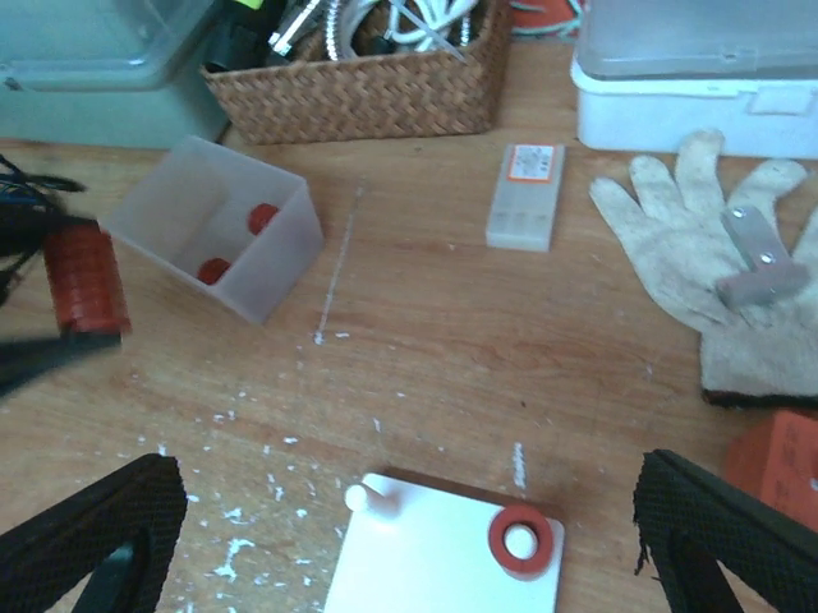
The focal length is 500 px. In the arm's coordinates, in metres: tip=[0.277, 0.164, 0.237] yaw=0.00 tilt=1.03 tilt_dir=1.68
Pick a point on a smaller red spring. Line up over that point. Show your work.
Smaller red spring: at (520, 540)
Going straight down, the gripper lands at: (486, 559)
Gap right in the picture ≈ 0.019 m
Gap up in the picture ≈ 0.003 m
Picture right, in the arm's axes = (cos(yaw), sin(yaw)) = (cos(0.00), sin(0.00)) = (1.000, 0.000)
Picture up, in the arm's axes = (-sin(yaw), cos(yaw)) = (0.000, 1.000)
Move = gap right × picture right + gap up × picture up = 0.019 × (1.000, 0.000) + 0.003 × (0.000, 1.000) = (0.019, 0.003) m
Goal = tip + move = (0.277, 0.164) + (0.019, 0.003) = (0.296, 0.167) m
Length of the move = √(0.019² + 0.003²) = 0.019 m
Lined up to begin with (within 0.02 m)? 0.019 < 0.02, so yes
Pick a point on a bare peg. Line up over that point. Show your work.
Bare peg: at (364, 499)
Going straight down, the gripper lands at: (486, 559)
Gap right in the picture ≈ -0.053 m
Gap up in the picture ≈ 0.022 m
Picture right, in the arm's axes = (cos(yaw), sin(yaw)) = (cos(0.00), sin(0.00)) = (1.000, 0.000)
Picture up, in the arm's axes = (-sin(yaw), cos(yaw)) = (0.000, 1.000)
Move = gap right × picture right + gap up × picture up = -0.053 × (1.000, 0.000) + 0.022 × (0.000, 1.000) = (-0.053, 0.022) m
Goal = tip + move = (0.277, 0.164) + (-0.053, 0.022) = (0.224, 0.186) m
Length of the move = √((-0.053)² + 0.022²) = 0.057 m
Lined up to begin with (within 0.02 m)? 0.057 ≥ 0.02, so no
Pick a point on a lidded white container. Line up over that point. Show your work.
Lidded white container: at (697, 83)
Going straight down, the gripper lands at: (486, 559)
Gap right in the picture ≈ 0.169 m
Gap up in the picture ≈ 0.278 m
Picture right, in the arm's axes = (cos(yaw), sin(yaw)) = (cos(0.00), sin(0.00)) = (1.000, 0.000)
Picture up, in the arm's axes = (-sin(yaw), cos(yaw)) = (0.000, 1.000)
Move = gap right × picture right + gap up × picture up = 0.169 × (1.000, 0.000) + 0.278 × (0.000, 1.000) = (0.169, 0.278) m
Goal = tip + move = (0.277, 0.164) + (0.169, 0.278) = (0.446, 0.442) m
Length of the move = √(0.169² + 0.278²) = 0.325 m
Lined up to begin with (within 0.02 m)? 0.325 ≥ 0.02, so no
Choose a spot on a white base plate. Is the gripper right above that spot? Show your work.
White base plate: at (428, 567)
Going straight down, the gripper lands at: (486, 559)
Gap right in the picture ≈ -0.032 m
Gap up in the picture ≈ -0.004 m
Picture right, in the arm's axes = (cos(yaw), sin(yaw)) = (cos(0.00), sin(0.00)) = (1.000, 0.000)
Picture up, in the arm's axes = (-sin(yaw), cos(yaw)) = (0.000, 1.000)
Move = gap right × picture right + gap up × picture up = -0.032 × (1.000, 0.000) + (-0.004) × (0.000, 1.000) = (-0.032, -0.004) m
Goal = tip + move = (0.277, 0.164) + (-0.032, -0.004) = (0.245, 0.160) m
Length of the move = √((-0.032)² + (-0.004)²) = 0.032 m
Lined up (within 0.02 m)? 0.032 ≥ 0.02, so no
